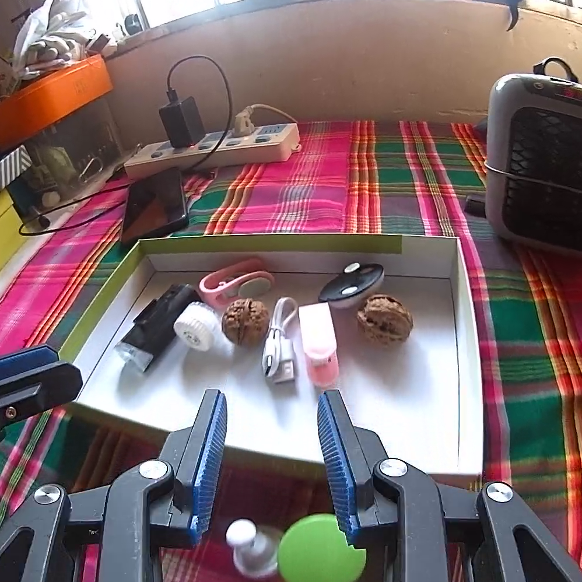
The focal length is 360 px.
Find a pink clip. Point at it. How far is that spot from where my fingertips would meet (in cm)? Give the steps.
Where the fingertips would meet: pixel (271, 409), depth ≈ 12.9 cm
Pink clip: pixel (246, 278), depth ≈ 23.9 cm
Forward = object depth - fingertip depth = 23.9 - 12.9 = 11.0 cm
Right of the fingertips ≈ -1.6 cm
Down from the fingertips ≈ -5.8 cm
Distance = √(forward² + right² + down²) = √(11.0² + (-1.6)² + (-5.8)²) = 12.5 cm
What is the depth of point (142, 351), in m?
0.214
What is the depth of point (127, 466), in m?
0.181
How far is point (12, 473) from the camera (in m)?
0.187
